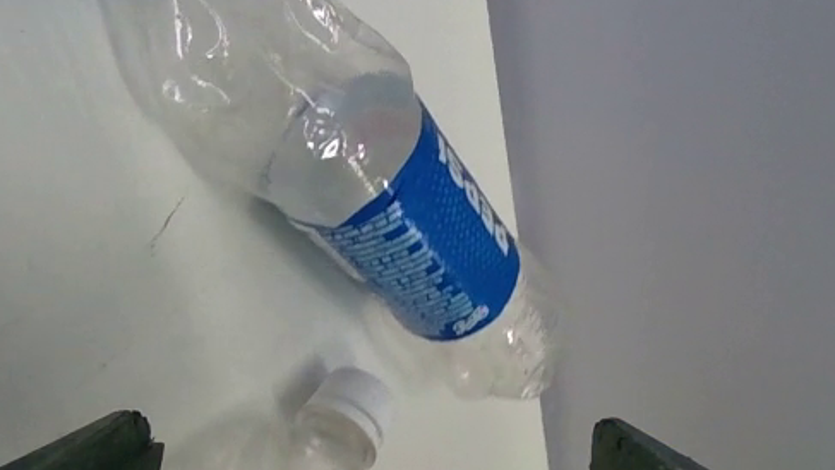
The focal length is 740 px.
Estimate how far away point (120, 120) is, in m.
0.199
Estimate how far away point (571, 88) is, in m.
0.331
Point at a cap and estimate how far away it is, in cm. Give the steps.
Pixel: (354, 395)
Opposite edges: (322, 382), (390, 422)
Span in the image = sqrt((390 - 322)^2 + (422 - 382)^2) = 79 px
Physical span: about 2.9 cm
Depth = focal length * physical span / span in the image = 740 * 2.9 / 79 = 27.2 cm
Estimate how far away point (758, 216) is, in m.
0.315
